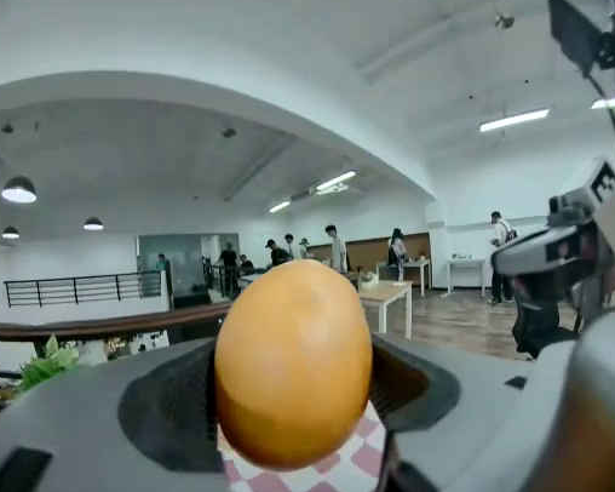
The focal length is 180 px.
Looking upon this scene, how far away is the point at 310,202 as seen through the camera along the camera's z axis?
6.65 m

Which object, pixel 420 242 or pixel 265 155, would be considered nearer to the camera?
pixel 265 155

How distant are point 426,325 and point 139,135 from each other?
563.1 cm

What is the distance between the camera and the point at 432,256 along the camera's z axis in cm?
395.7

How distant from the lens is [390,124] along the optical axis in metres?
2.32

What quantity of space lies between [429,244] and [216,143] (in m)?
5.34

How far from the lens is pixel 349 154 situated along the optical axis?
1722 mm

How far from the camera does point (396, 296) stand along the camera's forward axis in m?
1.68

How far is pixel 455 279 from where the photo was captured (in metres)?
3.61

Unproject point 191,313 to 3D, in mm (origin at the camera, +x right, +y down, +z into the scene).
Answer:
(-521, 309, 706)

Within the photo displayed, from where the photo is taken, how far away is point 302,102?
45.16 inches

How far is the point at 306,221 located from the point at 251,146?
152.07 inches

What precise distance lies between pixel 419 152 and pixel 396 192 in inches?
60.36

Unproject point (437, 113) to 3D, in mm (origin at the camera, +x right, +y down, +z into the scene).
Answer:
(2423, -2403, 2529)

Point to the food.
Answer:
[293,362]

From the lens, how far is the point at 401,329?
2.37m

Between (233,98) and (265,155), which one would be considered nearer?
(233,98)

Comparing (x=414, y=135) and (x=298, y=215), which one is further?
(x=298, y=215)
